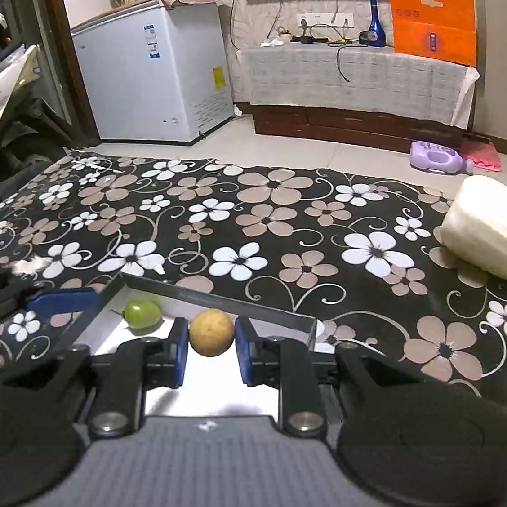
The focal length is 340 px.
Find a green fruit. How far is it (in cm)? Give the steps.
Position in the image: (140, 313)
Endpoints: (123, 315), (161, 312)
Apparent span = √((161 − 123)² + (315 − 312)²) = 38 px
Real span ≈ 3.2 cm
Distance = focal length × real span / apparent span = 340 × 3.2 / 38 = 28.6 cm
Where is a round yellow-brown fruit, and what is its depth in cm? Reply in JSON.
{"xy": [212, 329], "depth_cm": 13.2}
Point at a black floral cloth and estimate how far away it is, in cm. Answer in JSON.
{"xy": [349, 252], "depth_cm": 31.4}
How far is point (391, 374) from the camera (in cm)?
7.3
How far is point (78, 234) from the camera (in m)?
0.43
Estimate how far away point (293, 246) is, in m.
0.34
